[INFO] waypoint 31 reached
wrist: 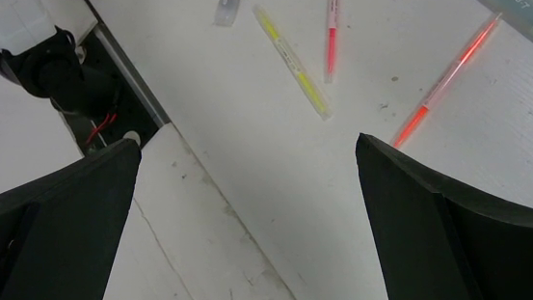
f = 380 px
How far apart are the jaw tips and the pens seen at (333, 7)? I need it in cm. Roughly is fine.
27 centimeters.
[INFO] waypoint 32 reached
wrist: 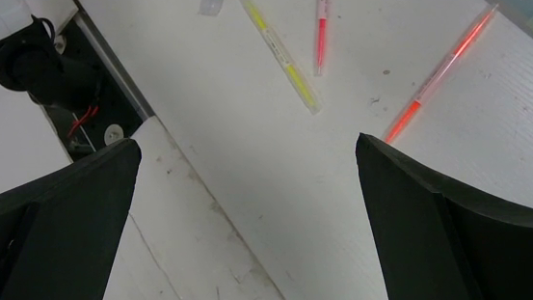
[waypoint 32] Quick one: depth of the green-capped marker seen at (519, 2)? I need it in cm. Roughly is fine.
29 centimeters.
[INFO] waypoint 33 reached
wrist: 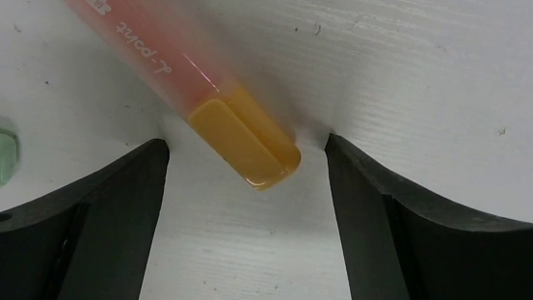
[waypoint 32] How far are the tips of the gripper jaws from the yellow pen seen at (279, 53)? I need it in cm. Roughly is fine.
24 centimeters.
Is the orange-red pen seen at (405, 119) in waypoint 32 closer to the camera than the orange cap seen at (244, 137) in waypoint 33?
No.
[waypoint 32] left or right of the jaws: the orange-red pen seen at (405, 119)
Right.
